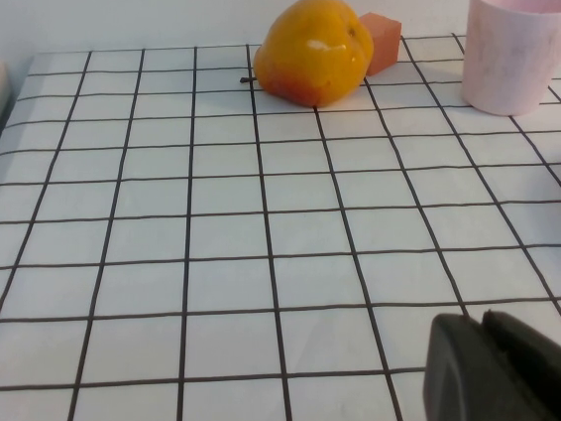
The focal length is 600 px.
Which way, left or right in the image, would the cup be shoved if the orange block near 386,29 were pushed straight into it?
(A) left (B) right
B
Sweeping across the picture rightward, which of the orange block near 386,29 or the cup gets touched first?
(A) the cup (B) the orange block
B
